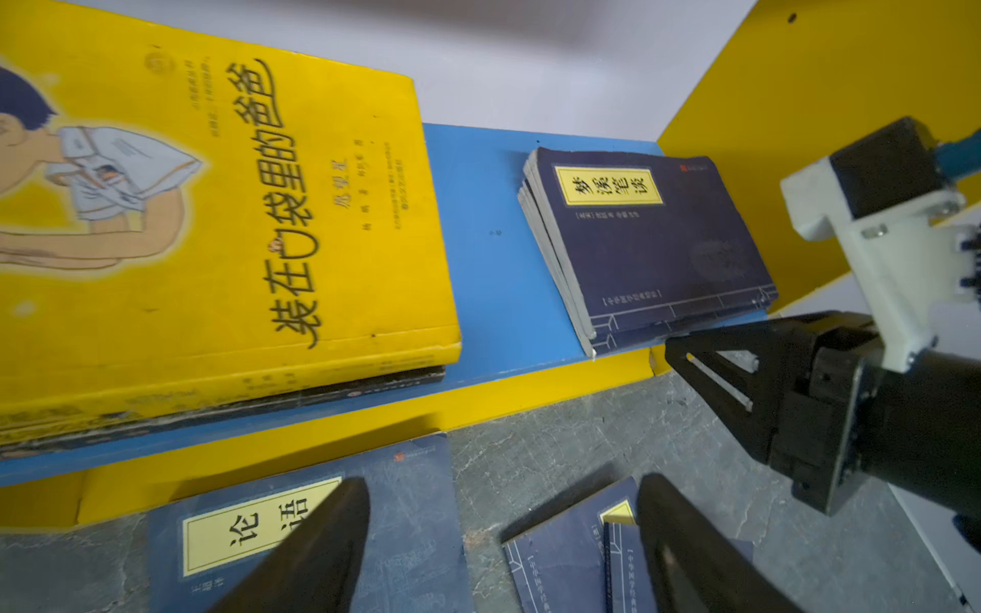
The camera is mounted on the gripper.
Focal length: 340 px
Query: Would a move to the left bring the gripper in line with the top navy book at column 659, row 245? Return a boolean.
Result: False
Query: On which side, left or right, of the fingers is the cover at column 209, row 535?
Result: Left.
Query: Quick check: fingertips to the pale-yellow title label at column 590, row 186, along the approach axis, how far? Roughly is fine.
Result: 20 cm.
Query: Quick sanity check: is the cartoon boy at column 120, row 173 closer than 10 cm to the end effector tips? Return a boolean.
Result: False
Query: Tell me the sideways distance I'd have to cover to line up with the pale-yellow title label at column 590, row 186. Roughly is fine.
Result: Right 7 cm.
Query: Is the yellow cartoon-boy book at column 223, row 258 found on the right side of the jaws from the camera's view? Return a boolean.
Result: False
